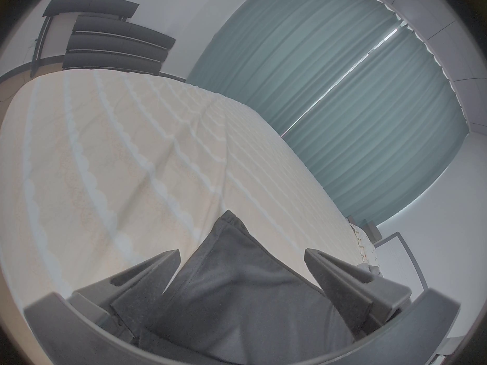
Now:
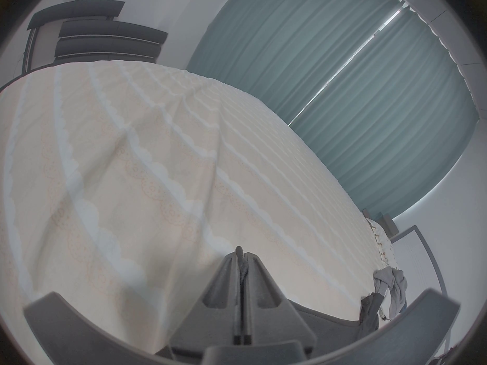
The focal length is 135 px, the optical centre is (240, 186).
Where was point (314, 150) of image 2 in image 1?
[304, 159]
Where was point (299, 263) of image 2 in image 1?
[278, 235]
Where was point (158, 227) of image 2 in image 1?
[198, 198]
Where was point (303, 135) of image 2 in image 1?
[295, 145]
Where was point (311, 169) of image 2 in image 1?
[297, 175]
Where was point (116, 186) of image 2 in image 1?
[173, 175]
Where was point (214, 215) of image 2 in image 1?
[226, 197]
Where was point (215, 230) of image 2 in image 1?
[227, 204]
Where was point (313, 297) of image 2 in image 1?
[289, 260]
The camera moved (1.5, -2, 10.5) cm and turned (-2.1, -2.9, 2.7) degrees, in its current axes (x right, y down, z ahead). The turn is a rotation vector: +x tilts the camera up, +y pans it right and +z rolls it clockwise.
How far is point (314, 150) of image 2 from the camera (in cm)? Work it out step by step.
Same point in image 1: (304, 159)
Lens distortion: too large to triangulate
Depth by eye ≈ 125.4 cm
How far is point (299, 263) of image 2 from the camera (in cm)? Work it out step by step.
Same point in image 1: (278, 235)
Lens distortion: too large to triangulate
Depth by eye ≈ 16.9 cm
